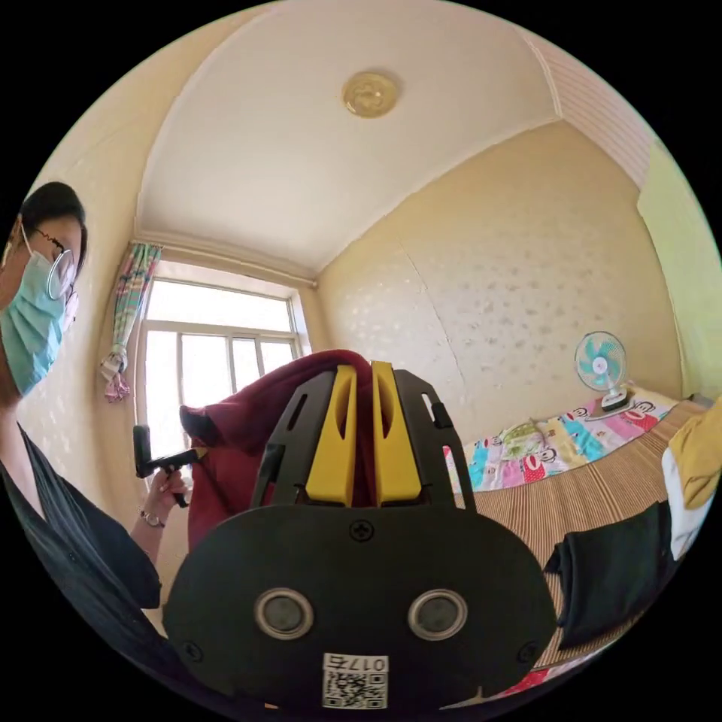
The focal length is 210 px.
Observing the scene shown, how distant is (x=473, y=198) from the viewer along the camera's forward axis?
151.4cm

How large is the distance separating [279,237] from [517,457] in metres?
3.318

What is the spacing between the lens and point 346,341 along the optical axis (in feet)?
8.791

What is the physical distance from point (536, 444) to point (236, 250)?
3680 millimetres

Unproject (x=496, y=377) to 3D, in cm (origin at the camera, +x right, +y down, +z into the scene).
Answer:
(118.7, 7.3, 159.0)

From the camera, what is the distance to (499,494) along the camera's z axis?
2.693 ft

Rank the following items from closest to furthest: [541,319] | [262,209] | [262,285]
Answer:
[541,319] < [262,209] < [262,285]

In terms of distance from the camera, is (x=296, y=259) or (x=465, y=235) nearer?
(x=465, y=235)

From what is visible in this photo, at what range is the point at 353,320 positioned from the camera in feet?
8.495

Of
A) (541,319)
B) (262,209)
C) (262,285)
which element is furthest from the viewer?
(262,285)

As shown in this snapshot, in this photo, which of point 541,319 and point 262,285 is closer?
point 541,319

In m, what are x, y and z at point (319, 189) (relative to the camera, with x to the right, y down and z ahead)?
(-0.440, -1.964, 1.787)

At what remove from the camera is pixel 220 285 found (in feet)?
7.526

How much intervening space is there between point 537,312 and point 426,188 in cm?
183.2

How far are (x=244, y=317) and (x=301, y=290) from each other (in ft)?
2.990

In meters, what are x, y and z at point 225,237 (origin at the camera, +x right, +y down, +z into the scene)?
(-1.683, -1.644, 2.014)

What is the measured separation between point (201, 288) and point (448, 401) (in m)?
3.161

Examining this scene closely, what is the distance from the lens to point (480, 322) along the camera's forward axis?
5.434ft

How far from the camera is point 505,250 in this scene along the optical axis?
4.666 feet

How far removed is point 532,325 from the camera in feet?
4.492

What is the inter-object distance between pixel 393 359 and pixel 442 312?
27.35 inches

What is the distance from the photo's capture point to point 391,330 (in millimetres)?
2253
